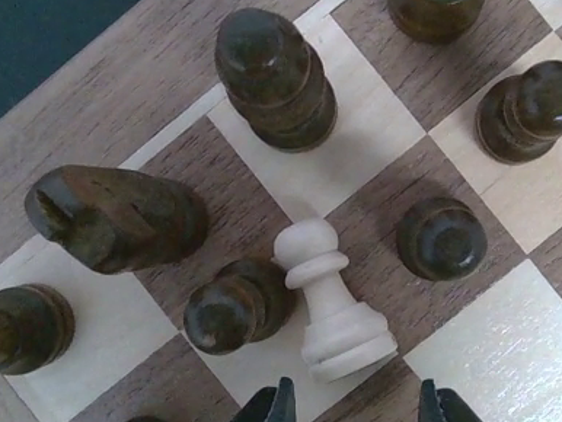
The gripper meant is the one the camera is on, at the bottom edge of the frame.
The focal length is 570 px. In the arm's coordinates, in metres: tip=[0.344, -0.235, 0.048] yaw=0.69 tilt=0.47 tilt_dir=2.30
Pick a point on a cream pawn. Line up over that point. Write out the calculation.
Cream pawn: at (329, 304)
Spot straight below the gripper: (360, 395)
Offset right in the picture ≈ -0.005 m
Offset up in the picture ≈ 0.019 m
Picture right, in the arm's axes = (cos(yaw), sin(yaw)) = (cos(0.69), sin(0.69)) = (0.771, 0.637)
Picture up, in the arm's axes = (-sin(yaw), cos(yaw)) = (-0.637, 0.771)
Move = offset right × picture right + offset up × picture up = -0.005 × (0.771, 0.637) + 0.019 × (-0.637, 0.771) = (-0.016, 0.011) m
New position = tip + move = (0.344, -0.235) + (-0.016, 0.011) = (0.328, -0.224) m
Distance to move = √((-0.016)² + 0.011²) = 0.019 m
Already lined up (within 0.02 m)? 0.019 < 0.02, so yes
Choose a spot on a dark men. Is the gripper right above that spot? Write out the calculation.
Dark men: at (272, 79)
Spot straight below the gripper: (360, 395)
Offset right in the picture ≈ -0.011 m
Offset up in the picture ≈ 0.051 m
Picture right, in the arm's axes = (cos(yaw), sin(yaw)) = (cos(0.69), sin(0.69)) = (0.771, 0.637)
Picture up, in the arm's axes = (-sin(yaw), cos(yaw)) = (-0.637, 0.771)
Move = offset right × picture right + offset up × picture up = -0.011 × (0.771, 0.637) + 0.051 × (-0.637, 0.771) = (-0.041, 0.032) m
New position = tip + move = (0.344, -0.235) + (-0.041, 0.032) = (0.303, -0.203) m
Distance to move = √((-0.041)² + 0.032²) = 0.052 m
Lined up (within 0.02 m)? 0.052 ≥ 0.02, so no
